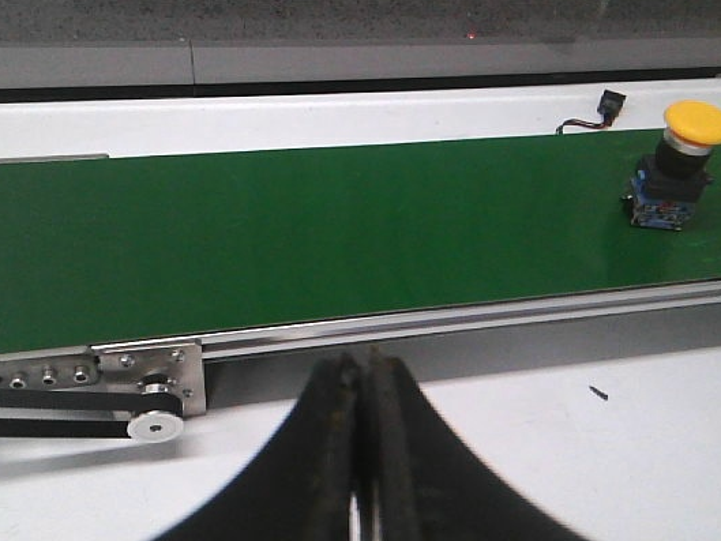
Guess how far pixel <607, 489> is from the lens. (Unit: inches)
~14.8 in.

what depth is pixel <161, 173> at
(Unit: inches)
~16.7 in.

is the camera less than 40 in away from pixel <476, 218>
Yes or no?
Yes.

